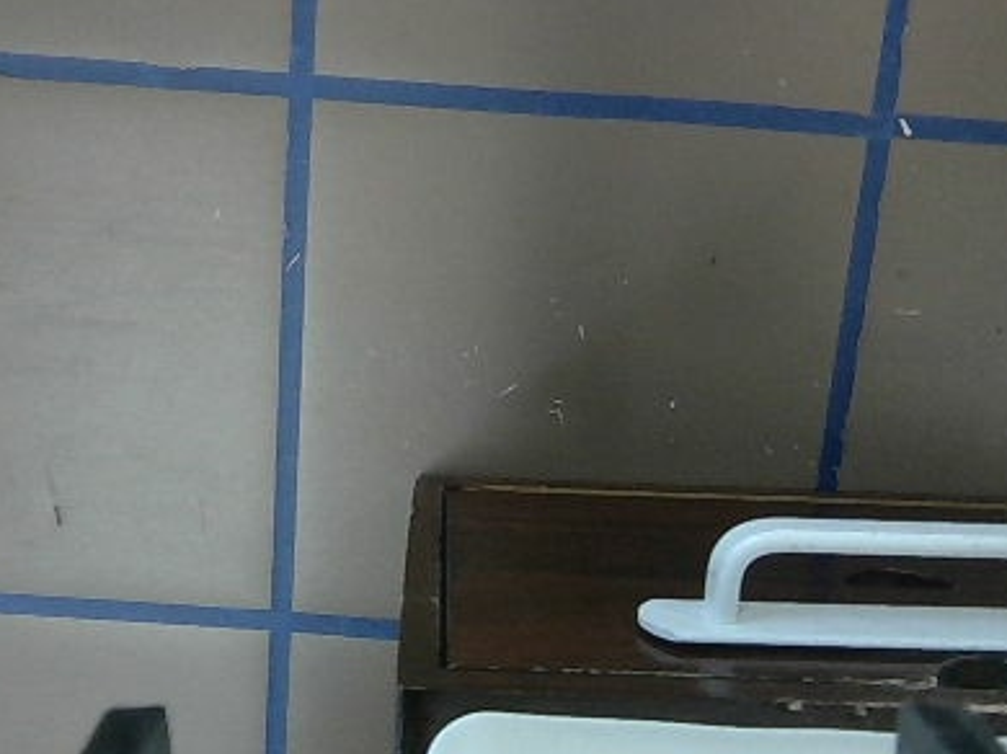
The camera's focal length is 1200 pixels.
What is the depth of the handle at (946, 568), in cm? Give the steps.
Physical size ≈ 4.2 cm
Edges: (944, 647), (948, 523)
Size in pixels = √((948 - 944)² + (647 - 523)²) = 124 px
Depth = focal length · physical size / size in pixels = 1200 · 4.2 / 124 = 40.6 cm
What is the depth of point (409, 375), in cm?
51.8
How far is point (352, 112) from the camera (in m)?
0.496
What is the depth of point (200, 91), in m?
0.495
